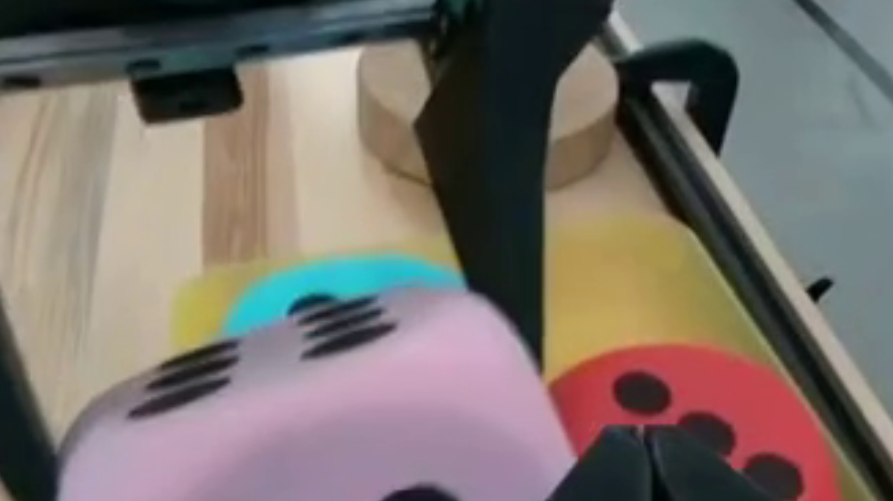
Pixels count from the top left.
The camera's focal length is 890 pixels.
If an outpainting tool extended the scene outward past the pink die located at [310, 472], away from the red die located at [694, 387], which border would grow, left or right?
left

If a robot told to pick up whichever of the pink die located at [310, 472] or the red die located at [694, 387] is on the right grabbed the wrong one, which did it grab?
the pink die

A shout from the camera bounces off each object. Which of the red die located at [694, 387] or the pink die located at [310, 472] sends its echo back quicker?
the pink die

